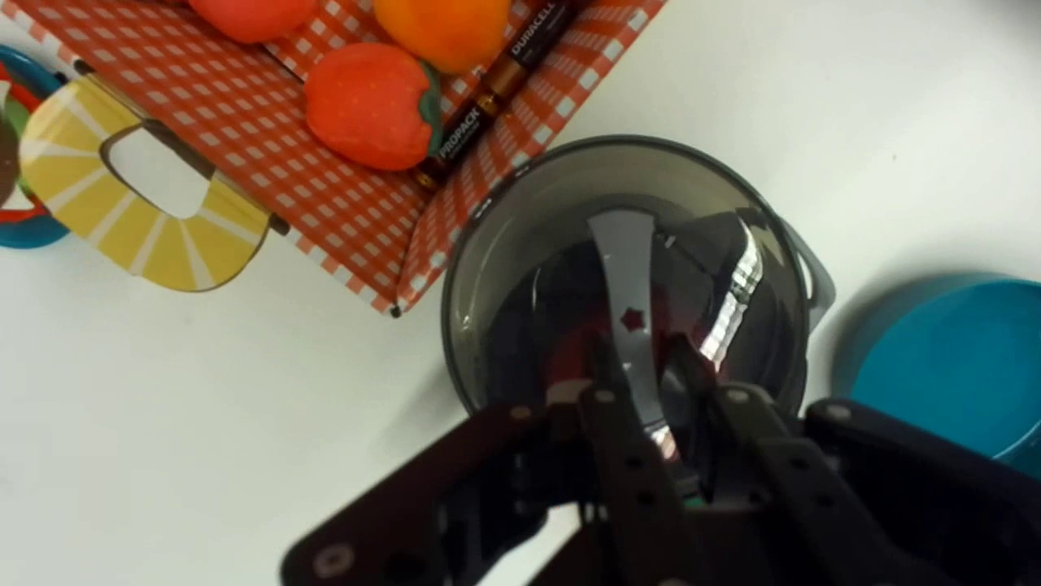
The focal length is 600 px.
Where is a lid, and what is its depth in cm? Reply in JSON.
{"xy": [623, 251], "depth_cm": 16.6}
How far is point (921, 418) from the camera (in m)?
0.292
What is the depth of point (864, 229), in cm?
27.3
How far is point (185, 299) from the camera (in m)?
0.305
